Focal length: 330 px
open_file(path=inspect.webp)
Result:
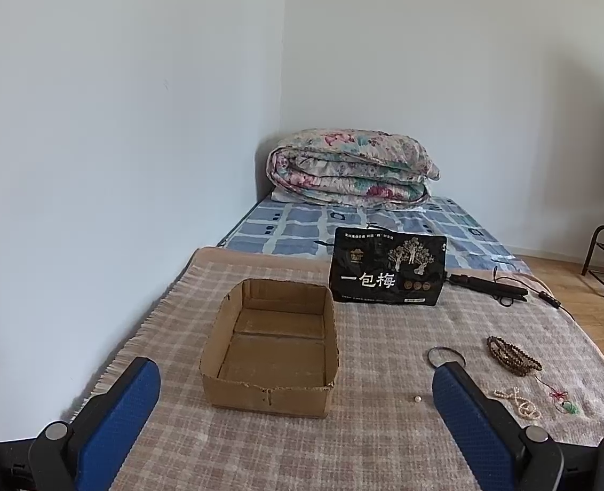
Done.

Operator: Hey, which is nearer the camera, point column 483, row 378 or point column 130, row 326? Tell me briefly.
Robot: It looks like point column 483, row 378 is nearer.
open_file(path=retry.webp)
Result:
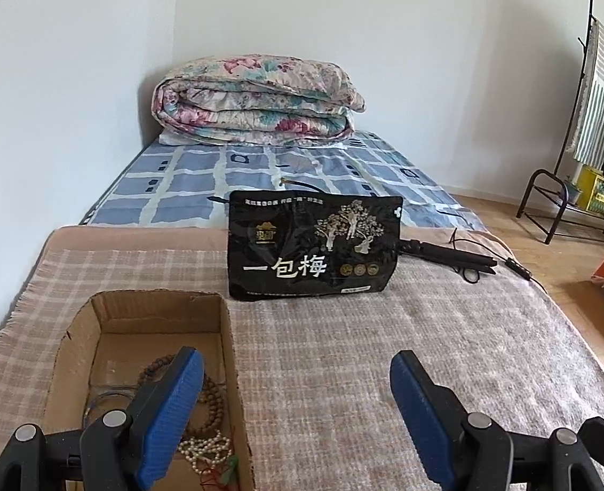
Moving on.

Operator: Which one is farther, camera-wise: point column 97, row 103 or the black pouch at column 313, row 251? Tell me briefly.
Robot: That would be point column 97, row 103.
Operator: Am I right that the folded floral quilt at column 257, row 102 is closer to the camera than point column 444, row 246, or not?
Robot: no
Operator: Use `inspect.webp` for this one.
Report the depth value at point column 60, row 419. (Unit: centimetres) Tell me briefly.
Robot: Roughly 31.2 cm.
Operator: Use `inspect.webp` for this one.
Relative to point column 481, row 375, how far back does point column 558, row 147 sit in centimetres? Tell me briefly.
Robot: Close to 113.1 cm.
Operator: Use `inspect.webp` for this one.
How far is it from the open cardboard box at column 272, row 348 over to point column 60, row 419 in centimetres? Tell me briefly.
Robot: roughly 35.1 cm
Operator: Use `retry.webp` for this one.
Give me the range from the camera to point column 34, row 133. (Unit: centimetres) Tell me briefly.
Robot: Somewhere near 38.4 cm.
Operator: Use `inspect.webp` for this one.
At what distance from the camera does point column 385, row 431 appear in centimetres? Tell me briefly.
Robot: Point column 385, row 431 sits about 36.0 cm away.
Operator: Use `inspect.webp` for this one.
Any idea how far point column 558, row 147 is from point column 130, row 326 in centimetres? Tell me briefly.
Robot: Approximately 237.7 cm.
